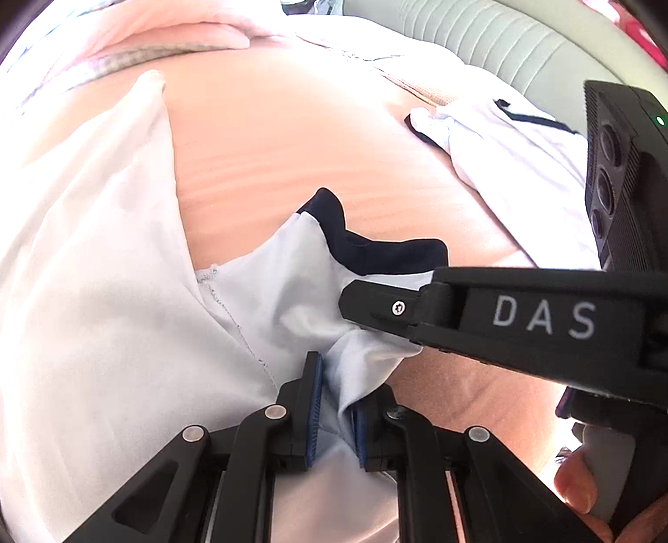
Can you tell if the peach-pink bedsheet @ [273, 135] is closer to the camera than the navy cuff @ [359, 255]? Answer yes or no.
no
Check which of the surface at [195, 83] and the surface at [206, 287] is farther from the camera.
the surface at [195, 83]
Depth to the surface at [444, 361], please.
12.9 centimetres
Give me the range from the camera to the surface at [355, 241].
14.8 centimetres
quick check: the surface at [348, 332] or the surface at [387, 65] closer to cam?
the surface at [348, 332]
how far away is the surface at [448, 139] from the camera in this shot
28.1 centimetres
